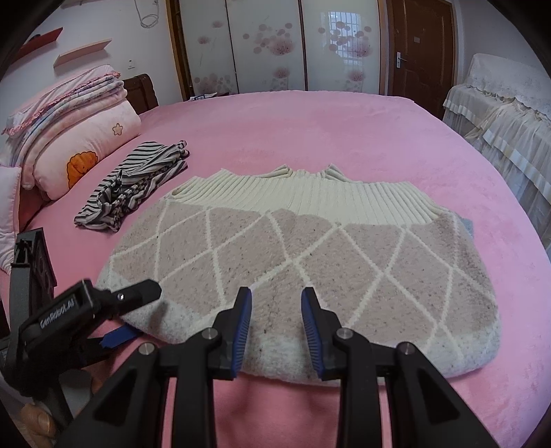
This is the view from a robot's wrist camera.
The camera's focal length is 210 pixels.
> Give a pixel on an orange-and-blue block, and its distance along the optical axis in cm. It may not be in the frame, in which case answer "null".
null
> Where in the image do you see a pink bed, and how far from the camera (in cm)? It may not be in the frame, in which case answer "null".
column 344, row 130, 52.3 cm
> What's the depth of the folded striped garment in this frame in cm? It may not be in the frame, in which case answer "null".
34.3 cm.
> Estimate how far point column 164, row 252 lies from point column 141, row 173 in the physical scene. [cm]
23.7 cm.
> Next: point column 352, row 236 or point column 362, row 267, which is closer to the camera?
Point column 362, row 267.
